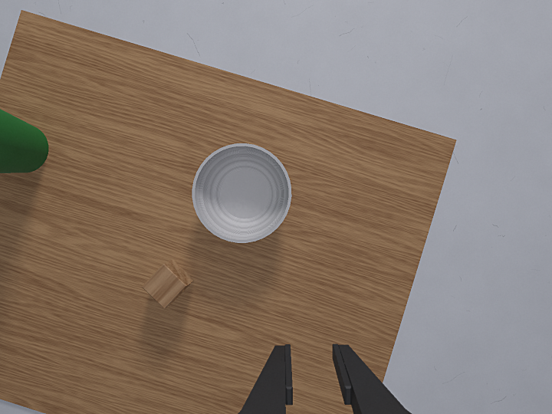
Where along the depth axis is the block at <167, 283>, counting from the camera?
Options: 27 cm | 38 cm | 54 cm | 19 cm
38 cm
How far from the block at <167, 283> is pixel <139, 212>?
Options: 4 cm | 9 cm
9 cm
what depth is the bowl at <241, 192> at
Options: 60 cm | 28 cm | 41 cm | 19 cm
41 cm
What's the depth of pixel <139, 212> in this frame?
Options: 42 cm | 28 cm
42 cm
